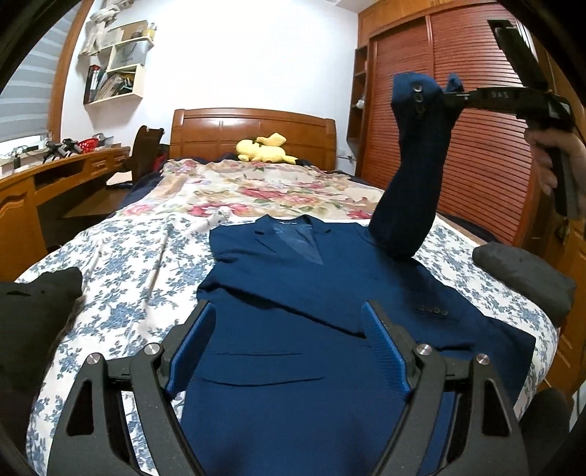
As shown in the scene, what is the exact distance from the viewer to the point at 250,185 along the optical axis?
114.5 centimetres

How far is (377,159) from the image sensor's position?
143.7 centimetres

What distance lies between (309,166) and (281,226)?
1.15m

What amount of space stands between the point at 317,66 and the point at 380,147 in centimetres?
97.7

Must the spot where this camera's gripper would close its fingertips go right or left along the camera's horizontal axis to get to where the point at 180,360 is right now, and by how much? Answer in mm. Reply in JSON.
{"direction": "left", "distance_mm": 38}

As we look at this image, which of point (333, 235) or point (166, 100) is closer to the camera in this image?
point (333, 235)

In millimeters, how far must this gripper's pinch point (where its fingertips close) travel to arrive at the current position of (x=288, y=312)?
172

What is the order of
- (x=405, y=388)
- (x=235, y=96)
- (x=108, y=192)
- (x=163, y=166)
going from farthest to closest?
(x=235, y=96) → (x=163, y=166) → (x=108, y=192) → (x=405, y=388)

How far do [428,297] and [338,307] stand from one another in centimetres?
17.7

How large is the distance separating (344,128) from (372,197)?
117.6 cm

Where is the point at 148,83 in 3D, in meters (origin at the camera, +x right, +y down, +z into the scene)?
(-1.152, -1.355, 1.238)

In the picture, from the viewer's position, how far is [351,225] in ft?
2.06

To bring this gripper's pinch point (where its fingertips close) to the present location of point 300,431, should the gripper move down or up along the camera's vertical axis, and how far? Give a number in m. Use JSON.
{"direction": "down", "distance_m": 0.124}

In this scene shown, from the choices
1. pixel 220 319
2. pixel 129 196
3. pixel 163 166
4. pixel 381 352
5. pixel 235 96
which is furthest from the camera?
pixel 235 96

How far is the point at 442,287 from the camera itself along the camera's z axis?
0.35 metres

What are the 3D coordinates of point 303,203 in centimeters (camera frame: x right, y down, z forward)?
(6.6, -17.5, 89.7)

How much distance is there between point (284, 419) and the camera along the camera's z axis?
0.514ft

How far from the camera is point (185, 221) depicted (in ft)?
1.85

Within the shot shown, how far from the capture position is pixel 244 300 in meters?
0.31

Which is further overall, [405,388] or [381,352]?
[381,352]

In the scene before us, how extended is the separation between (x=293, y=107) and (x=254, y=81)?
407 mm

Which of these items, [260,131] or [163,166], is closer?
[163,166]

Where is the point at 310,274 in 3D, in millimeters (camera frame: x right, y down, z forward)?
(40, 47, 388)

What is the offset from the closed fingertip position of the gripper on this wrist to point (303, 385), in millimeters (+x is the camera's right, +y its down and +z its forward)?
(17, 103, 64)

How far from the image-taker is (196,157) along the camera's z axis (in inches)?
57.25

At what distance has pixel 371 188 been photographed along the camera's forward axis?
109.2 cm

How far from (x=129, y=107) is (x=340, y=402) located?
2207 millimetres
